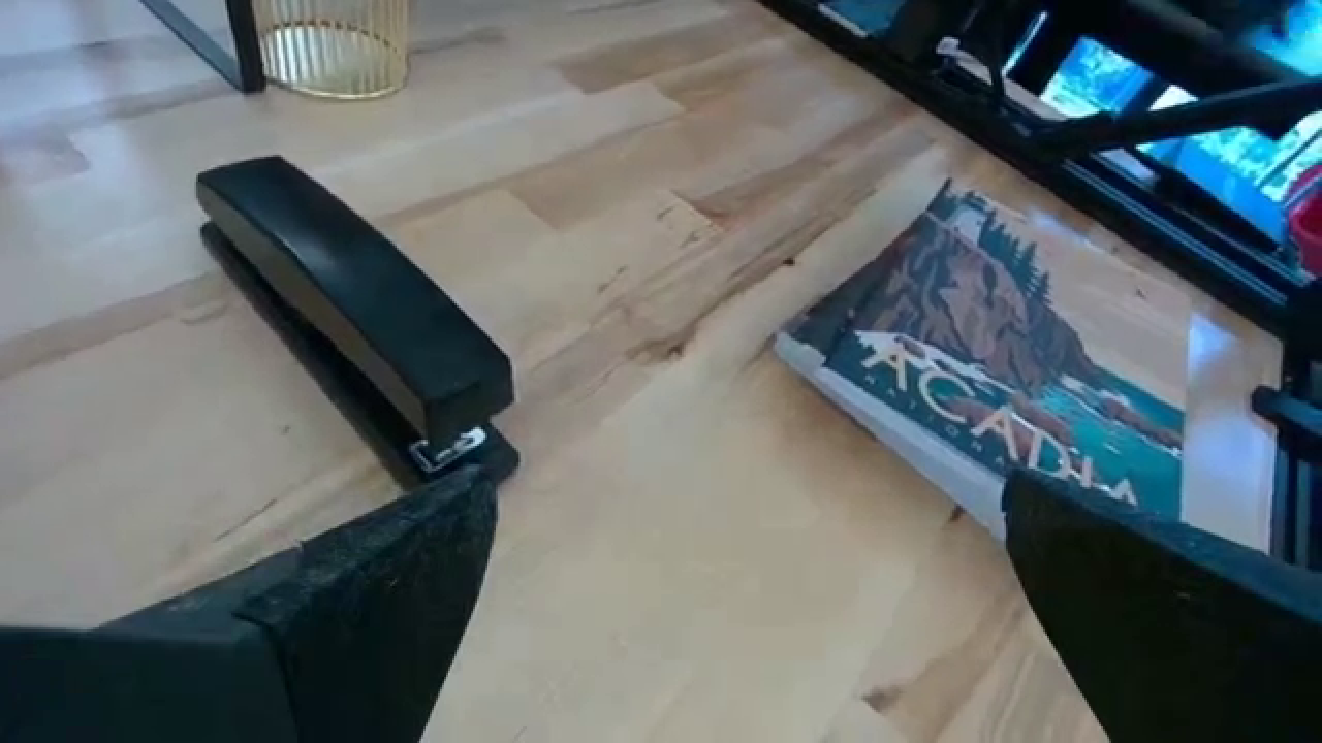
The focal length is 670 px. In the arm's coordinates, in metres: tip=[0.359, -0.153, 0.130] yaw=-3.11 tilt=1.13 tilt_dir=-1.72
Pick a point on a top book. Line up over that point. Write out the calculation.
Top book: at (994, 347)
Going straight down, the gripper lands at: (552, 717)
Error right in the picture ≈ 0.178 m
Error up in the picture ≈ 0.162 m
Picture right, in the arm's axes = (cos(yaw), sin(yaw)) = (cos(-3.11), sin(-3.11)) = (-1.000, -0.032)
Picture up, in the arm's axes = (-sin(yaw), cos(yaw)) = (0.032, -1.000)
Move = error right * picture right + error up * picture up = 0.178 * (-1.000, -0.032) + 0.162 * (0.032, -1.000) = (-0.173, -0.168) m
Target = tip + move = (0.359, -0.153) + (-0.173, -0.168) = (0.186, -0.321) m
Distance to move = sqrt((-0.173)^2 + (-0.168)^2) = 0.241 m
Lined up already (within 0.02 m)? 0.241 >= 0.02, so no
